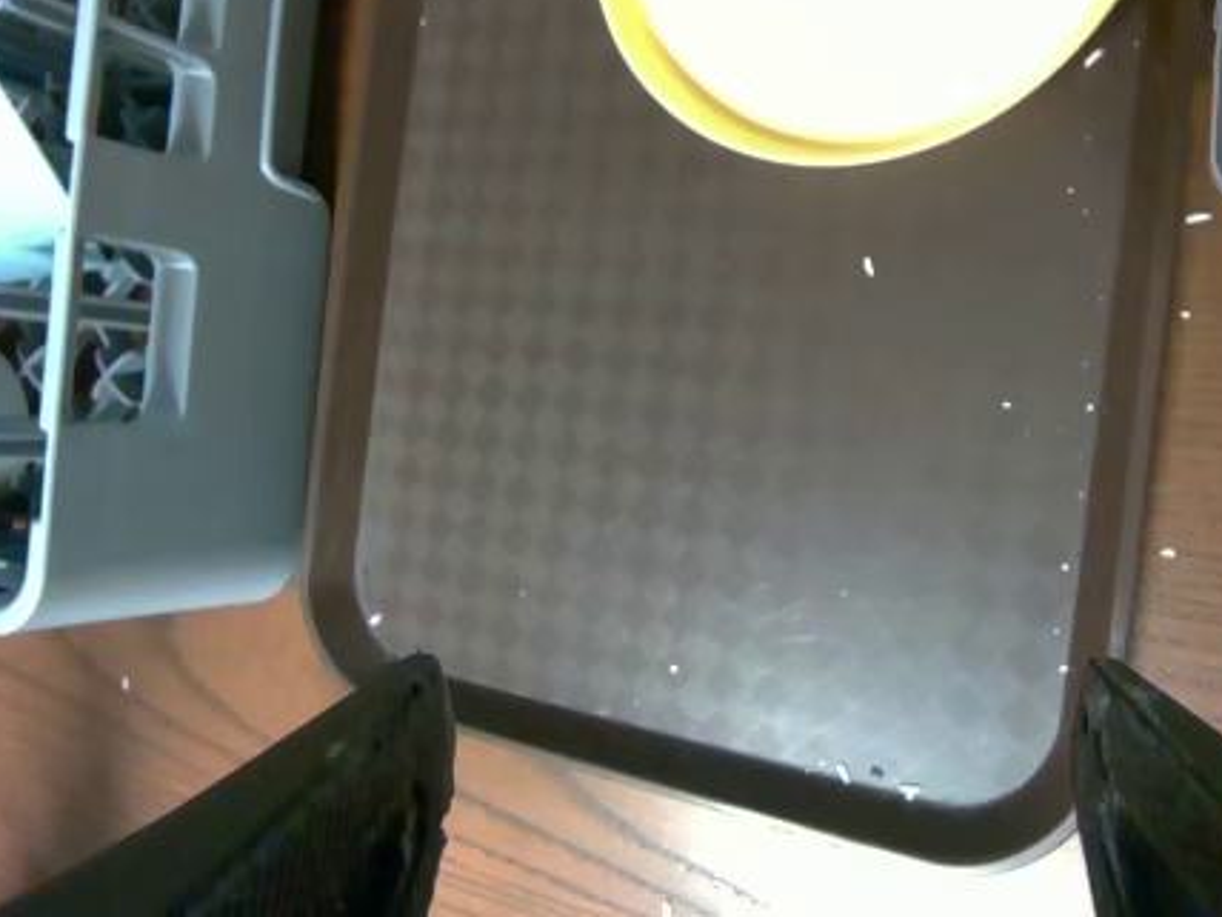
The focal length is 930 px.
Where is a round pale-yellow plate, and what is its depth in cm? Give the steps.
Pixel: (846, 18)
Edges: (609, 27), (1094, 27)
Span in pixels = 1094 - 609 = 485 px
Actual span ~ 15.8 cm
Depth = focal length * actual span / span in pixels = 930 * 15.8 / 485 = 30.3 cm
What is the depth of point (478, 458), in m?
0.354
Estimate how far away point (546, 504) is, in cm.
34.3
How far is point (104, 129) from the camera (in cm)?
30.9
